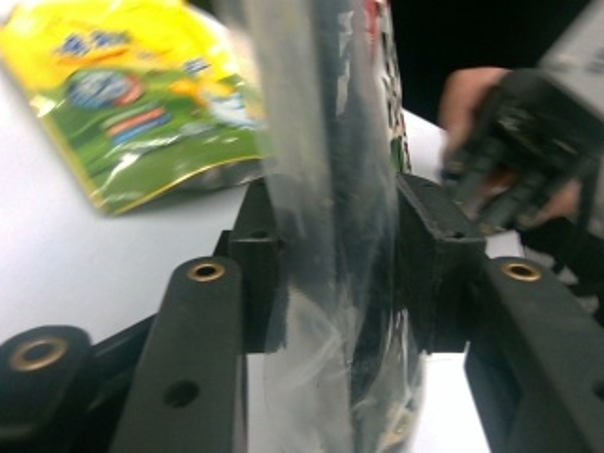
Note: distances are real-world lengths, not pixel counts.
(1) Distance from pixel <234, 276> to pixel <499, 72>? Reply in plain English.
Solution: They're about 8.7 inches apart.
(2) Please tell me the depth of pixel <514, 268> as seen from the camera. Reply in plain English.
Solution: 3.1 inches or so.
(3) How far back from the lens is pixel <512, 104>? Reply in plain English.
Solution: That's 8.2 inches.
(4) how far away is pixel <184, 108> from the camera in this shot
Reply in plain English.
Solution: I'd estimate 9.4 inches.
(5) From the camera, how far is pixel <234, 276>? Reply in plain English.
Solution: It's about 3.0 inches away.
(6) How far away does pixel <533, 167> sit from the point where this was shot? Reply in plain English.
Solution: Around 8.7 inches.
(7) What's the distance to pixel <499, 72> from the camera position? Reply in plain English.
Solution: Somewhere near 9.1 inches.
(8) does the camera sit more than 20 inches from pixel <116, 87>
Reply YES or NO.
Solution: NO
